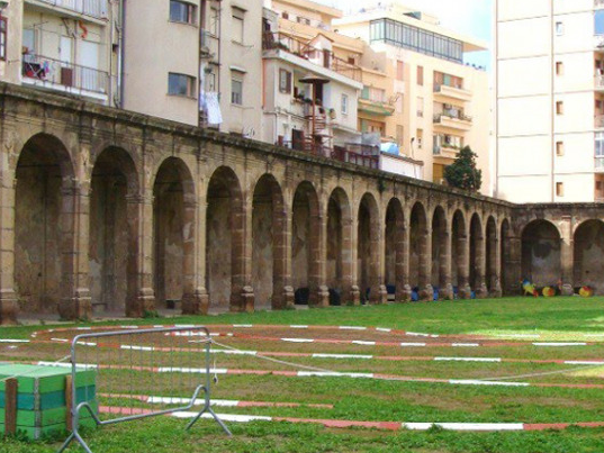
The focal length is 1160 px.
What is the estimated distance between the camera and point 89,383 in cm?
1112

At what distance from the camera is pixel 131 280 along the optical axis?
33.7 m

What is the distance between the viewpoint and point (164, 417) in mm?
12137

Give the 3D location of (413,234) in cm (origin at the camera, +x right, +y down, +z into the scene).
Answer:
(548, 39, 5709)

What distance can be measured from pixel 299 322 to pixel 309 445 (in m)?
21.3

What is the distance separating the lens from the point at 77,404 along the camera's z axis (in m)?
10.6

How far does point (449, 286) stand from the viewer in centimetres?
5595

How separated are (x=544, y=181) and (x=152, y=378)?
56.8m

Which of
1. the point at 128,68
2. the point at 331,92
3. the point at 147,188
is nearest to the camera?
the point at 147,188

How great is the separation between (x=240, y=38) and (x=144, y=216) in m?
21.8

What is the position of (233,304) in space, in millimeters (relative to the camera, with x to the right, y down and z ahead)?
(-2250, 2559, 38670)

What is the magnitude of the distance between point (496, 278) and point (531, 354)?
4379cm

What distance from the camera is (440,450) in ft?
33.5

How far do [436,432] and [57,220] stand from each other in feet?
83.5

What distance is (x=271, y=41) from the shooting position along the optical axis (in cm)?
5689

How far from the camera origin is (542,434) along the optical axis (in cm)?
1086

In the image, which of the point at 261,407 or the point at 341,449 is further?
the point at 261,407

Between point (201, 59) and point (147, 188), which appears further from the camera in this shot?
point (201, 59)

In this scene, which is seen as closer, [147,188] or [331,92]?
[147,188]

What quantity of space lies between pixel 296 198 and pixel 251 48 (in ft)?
33.0

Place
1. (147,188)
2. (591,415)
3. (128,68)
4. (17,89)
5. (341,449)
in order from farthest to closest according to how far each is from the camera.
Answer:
(128,68) → (147,188) → (17,89) → (591,415) → (341,449)

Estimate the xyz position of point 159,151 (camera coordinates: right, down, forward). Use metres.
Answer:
(-4.15, -2.20, 34.45)

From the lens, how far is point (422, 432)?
11.0 m
